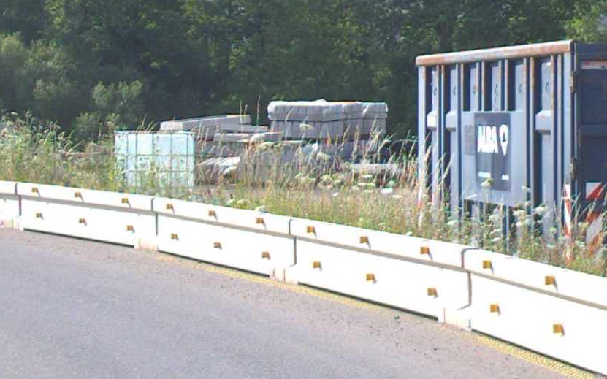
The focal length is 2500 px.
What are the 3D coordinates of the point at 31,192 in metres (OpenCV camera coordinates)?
(-3.00, 0.03, 27.70)

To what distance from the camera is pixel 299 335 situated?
15.8 meters

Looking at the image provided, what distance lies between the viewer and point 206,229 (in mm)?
22922

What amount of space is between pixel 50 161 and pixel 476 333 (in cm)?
1380

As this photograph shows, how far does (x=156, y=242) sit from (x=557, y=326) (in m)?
9.93

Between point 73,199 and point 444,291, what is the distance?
10.5m

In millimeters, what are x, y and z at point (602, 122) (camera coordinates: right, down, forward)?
(2581, -575, 21575)

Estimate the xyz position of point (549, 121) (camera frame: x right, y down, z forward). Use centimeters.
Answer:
(228, -62, 2313)

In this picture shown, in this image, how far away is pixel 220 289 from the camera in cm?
1939

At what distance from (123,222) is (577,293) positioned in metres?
11.6

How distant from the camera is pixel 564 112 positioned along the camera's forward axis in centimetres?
2276

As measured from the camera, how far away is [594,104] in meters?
21.6

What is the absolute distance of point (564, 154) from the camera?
22.8 m

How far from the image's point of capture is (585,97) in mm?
21924

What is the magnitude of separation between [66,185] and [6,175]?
2324 mm

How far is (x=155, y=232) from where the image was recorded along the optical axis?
24236 millimetres

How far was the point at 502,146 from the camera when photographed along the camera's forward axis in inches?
983
